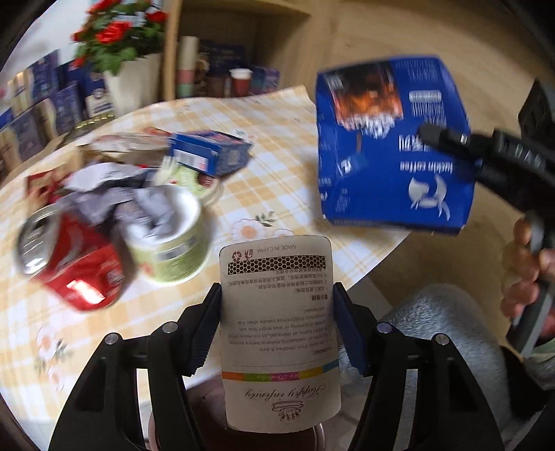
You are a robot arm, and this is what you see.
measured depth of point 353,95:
16 cm
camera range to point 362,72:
15 cm
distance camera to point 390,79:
14 cm
